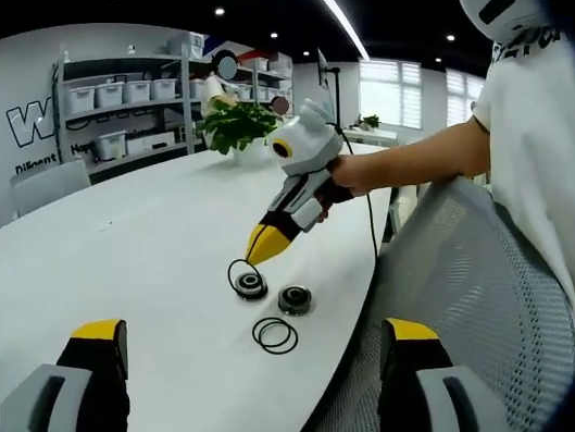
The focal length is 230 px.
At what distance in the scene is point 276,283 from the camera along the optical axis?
32.0 centimetres

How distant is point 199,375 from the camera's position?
179 millimetres

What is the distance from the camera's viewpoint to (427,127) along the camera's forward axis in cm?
443.3

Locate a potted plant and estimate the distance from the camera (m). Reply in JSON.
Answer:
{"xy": [241, 122], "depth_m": 0.861}

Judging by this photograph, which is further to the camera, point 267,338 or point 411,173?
point 411,173

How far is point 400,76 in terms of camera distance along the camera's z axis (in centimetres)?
429.5

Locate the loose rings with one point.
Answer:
(275, 336)

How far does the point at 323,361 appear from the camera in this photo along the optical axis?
0.675 feet

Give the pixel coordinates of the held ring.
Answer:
[241,273]

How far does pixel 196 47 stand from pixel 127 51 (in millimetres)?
993

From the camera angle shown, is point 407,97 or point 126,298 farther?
point 407,97

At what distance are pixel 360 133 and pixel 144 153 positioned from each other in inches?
117.80

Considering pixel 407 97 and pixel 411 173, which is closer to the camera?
pixel 411 173

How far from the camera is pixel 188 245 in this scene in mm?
400

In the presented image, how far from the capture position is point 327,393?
0.179m

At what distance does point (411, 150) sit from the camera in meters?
0.286

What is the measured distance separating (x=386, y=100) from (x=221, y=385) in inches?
233.86

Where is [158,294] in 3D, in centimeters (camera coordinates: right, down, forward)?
(-18.3, 11.3, 27.9)

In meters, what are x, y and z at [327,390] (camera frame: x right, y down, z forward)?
(0.046, 0.173, 0.181)

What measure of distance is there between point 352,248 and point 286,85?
480.4 centimetres
